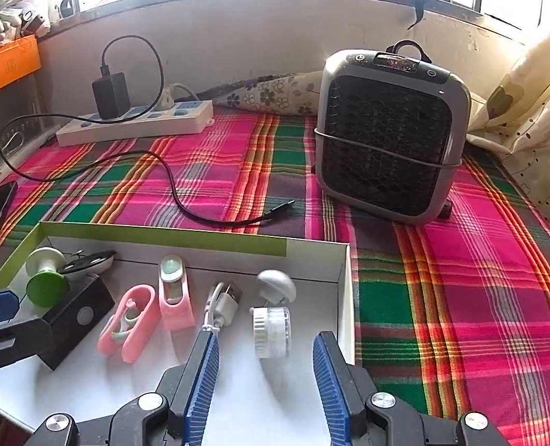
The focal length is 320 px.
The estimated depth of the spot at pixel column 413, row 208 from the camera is 9 inches.
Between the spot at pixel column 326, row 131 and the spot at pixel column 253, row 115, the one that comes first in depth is the spot at pixel column 326, row 131.
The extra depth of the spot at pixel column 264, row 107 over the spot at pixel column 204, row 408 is 15 inches.
